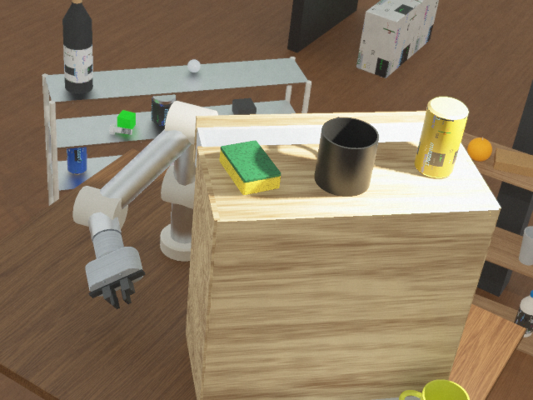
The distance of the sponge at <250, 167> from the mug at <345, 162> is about 0.15 m.
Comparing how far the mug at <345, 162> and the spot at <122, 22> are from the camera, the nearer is the mug at <345, 162>.
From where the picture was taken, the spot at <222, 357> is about 1.62 m away.
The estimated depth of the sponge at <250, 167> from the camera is 1.50 m.
